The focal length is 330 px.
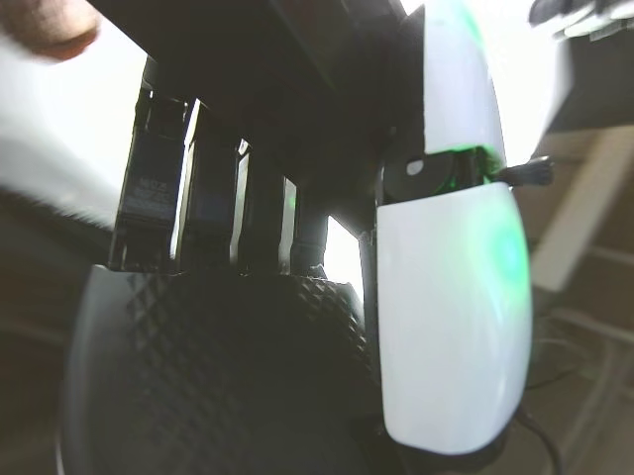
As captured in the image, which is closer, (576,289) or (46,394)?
(46,394)

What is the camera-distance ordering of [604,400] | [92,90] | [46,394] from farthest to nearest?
[604,400] > [46,394] > [92,90]

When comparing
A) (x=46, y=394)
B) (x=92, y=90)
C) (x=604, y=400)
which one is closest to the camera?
(x=92, y=90)

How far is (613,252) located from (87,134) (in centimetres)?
252.7

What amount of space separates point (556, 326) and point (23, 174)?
2.380m

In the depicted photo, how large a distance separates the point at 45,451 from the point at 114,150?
403 mm

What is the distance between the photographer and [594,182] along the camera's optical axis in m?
2.085

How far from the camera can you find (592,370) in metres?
1.809

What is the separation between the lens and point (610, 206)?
6.533ft

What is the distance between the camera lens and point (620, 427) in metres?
1.683

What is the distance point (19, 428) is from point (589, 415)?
7.765 ft

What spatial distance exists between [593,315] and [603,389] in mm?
411

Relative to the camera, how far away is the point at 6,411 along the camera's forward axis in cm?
39.2

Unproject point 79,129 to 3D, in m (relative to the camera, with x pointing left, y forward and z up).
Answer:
(0.237, 0.307, 0.127)

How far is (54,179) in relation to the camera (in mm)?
322

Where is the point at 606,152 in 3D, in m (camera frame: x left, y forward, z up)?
(-1.834, 2.101, 0.714)

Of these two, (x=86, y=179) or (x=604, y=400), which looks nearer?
(x=86, y=179)

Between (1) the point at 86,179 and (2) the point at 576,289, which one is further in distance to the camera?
(2) the point at 576,289

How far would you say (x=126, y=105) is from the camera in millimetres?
317

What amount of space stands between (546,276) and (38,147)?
2.421 m

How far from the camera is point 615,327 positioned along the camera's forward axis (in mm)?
1823

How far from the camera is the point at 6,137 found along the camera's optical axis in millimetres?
282

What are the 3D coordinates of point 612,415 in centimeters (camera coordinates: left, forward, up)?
(-154.0, 171.4, -83.1)
